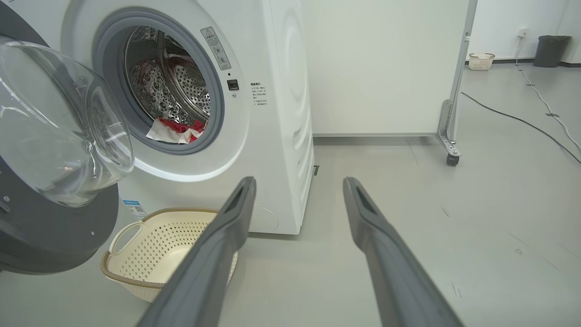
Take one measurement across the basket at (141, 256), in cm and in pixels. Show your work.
Physical size ≈ 23.6 cm
Endpoints: (122, 284), (178, 208)
Apparent size = √((178 - 122)² + (284 - 208)²) = 94 px
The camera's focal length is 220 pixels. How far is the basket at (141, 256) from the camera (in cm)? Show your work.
Depth = focal length · physical size / apparent size = 220 · 23.6 / 94 = 55.2 cm
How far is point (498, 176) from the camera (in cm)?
85.3
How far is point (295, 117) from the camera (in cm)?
60.5
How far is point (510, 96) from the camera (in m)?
1.584
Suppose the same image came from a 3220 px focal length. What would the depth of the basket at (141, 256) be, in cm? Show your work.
Depth = focal length · physical size / apparent size = 3220 · 23.6 / 94 = 808.4 cm
